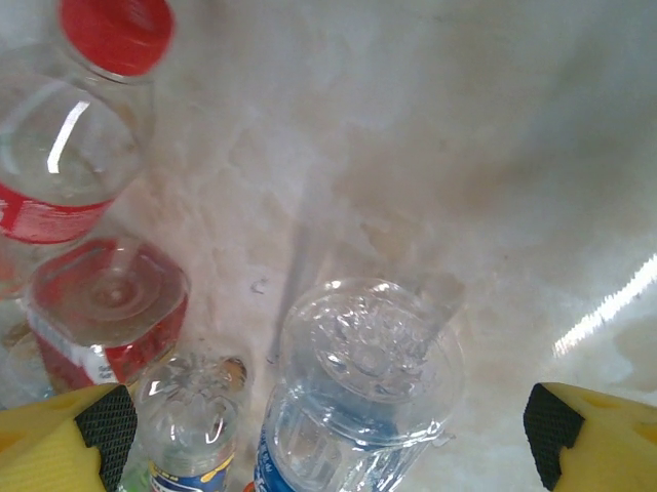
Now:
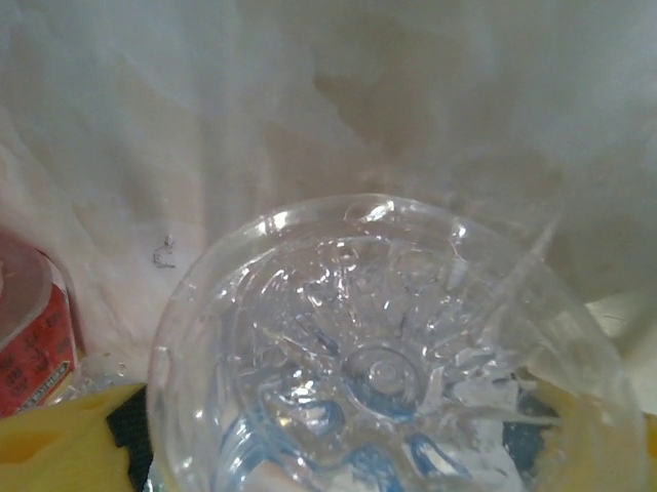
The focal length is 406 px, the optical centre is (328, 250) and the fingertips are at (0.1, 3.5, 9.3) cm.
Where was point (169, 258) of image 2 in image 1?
[261, 288]
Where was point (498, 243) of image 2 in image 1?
[435, 312]
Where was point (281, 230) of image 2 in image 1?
[335, 289]
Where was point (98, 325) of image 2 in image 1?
[195, 320]
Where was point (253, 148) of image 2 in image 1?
[325, 245]
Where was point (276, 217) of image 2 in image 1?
[334, 282]
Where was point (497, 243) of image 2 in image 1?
[435, 312]
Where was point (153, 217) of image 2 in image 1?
[260, 265]
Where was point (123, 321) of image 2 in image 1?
[215, 320]
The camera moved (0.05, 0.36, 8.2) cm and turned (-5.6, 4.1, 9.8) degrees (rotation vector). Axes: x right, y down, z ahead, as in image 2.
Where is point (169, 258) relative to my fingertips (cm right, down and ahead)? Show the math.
Match in image 1: (261, 288)
Lens distortion: small
Without the rotation = (261, 288) rotated by (5.6, -4.1, -9.8) degrees = (236, 262)
Shift in x = 236 - 169 = 67 px
Pixels from centre = 236 - 328 = -92 px
Depth = (focal length · move right - pixels from centre · move ahead) / shift = (406 · 0.05 - (-92) · 8.2) / 67 = (20.3 - (-754.4)) / 67 = 774.7 / 67 = 11.6 cm
Right of the camera = (x - centre x) · depth / focal length = (169 - 328) · 11.6 / 406 = -4.5 cm
Down from the camera = (y - centre y) · depth / focal length = (258 - 250) · 11.6 / 406 = 0.2 cm
Offset = (right, down, depth) - fingertips = (-4.5, 0.2, 11.6) - (0.1, 3.5, 9.3) = (-4.6, -3.3, 2.3) cm
Between the fingers? no
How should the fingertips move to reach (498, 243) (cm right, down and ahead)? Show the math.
Match in image 1: (435, 312)
Lens distortion: small
Without the rotation = (435, 312) rotated by (5.6, -4.1, -9.8) degrees = (409, 255)
Shift in x = 409 - 498 = -89 px
Pixels from centre = 409 - 328 = 81 px
Depth = (focal length · move right - pixels from centre · move ahead) / shift = (406 · 0.05 - 81 · 8.2) / (-89) = (20.3 - 664.2) / (-89) = -643.9 / (-89) = 7.2 cm
Right of the camera = (x - centre x) · depth / focal length = (498 - 328) · 7.2 / 406 = 3.0 cm
Down from the camera = (y - centre y) · depth / focal length = (243 - 250) · 7.2 / 406 = -0.1 cm
Offset = (right, down, depth) - fingertips = (3.0, -0.1, 7.2) - (0.1, 3.5, 9.3) = (2.9, -3.6, -2.1) cm
Between the fingers? no
